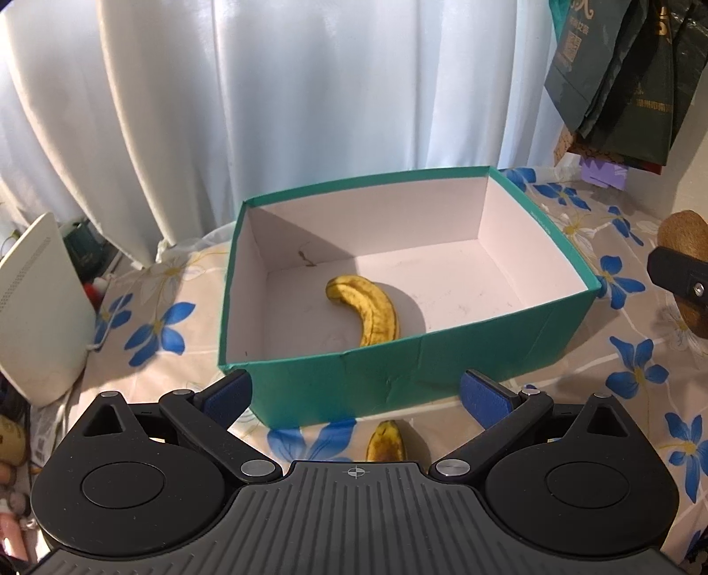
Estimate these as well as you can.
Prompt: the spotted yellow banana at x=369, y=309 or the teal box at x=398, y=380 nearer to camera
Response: teal box

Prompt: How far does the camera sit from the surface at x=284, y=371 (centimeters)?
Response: 19.6

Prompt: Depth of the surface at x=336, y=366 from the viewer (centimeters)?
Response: 19.9

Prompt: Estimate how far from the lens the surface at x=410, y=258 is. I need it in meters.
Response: 0.402

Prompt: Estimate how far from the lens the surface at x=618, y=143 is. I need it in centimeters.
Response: 31.7

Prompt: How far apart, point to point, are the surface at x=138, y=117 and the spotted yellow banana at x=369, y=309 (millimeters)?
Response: 388

